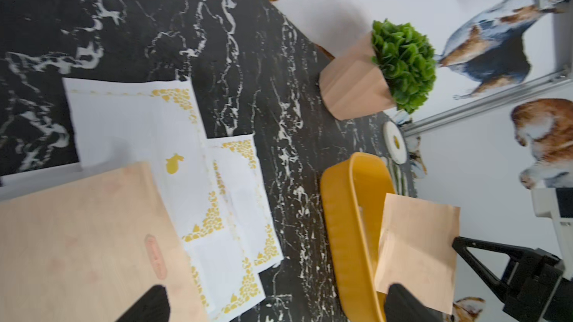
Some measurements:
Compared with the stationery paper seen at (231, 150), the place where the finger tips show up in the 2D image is lower.
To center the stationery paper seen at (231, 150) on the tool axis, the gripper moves 2.1 inches left and 1.7 inches down.
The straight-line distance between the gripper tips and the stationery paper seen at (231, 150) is 8.4 inches.
